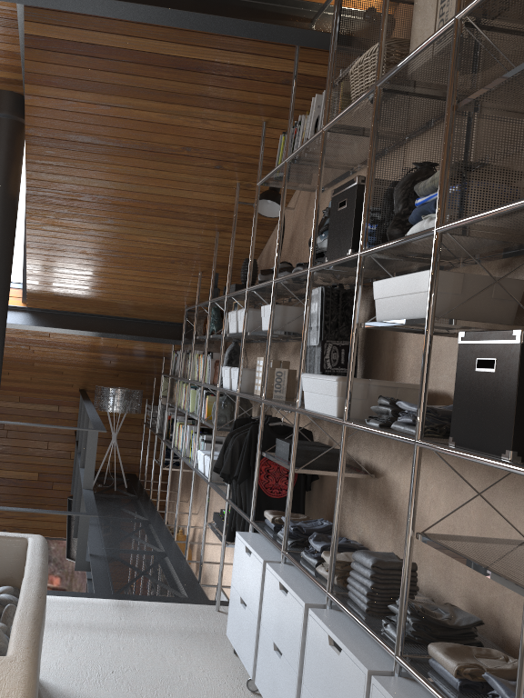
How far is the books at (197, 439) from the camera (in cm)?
611.0
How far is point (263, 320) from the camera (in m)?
4.500
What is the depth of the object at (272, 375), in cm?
430.4
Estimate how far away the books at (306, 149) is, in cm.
401.2
